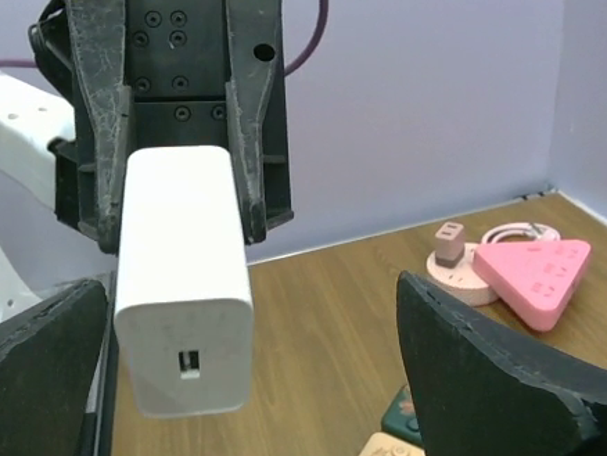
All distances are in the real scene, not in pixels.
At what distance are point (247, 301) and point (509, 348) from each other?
0.058 m

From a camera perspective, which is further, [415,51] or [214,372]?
[415,51]

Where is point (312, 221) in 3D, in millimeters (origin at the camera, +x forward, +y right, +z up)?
(885, 13, 11)

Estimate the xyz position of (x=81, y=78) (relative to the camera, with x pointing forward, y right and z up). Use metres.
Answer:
(0.184, -0.077, 0.052)

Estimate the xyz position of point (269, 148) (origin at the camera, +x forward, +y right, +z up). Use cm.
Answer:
(21.7, -1.4, 3.1)

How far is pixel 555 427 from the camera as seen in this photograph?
6.8cm

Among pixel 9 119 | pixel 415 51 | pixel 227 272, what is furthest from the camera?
pixel 415 51

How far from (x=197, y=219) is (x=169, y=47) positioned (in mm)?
110

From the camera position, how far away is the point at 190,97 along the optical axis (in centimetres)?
22.1

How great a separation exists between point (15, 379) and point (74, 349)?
28 millimetres

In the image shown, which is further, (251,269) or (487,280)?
(251,269)

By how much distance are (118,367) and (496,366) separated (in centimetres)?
66.2

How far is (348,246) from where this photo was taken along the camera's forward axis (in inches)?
33.16

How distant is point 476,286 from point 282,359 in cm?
25.2

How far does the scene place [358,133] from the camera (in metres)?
0.833

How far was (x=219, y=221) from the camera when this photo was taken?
0.140 metres

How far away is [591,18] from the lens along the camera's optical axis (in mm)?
774

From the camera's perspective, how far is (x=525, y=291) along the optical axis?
2.032ft

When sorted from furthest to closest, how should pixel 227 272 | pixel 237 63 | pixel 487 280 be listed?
pixel 487 280 → pixel 237 63 → pixel 227 272

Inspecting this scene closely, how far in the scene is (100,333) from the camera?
0.475ft

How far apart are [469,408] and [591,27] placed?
2.743 ft

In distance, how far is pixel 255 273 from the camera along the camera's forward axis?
2.659ft
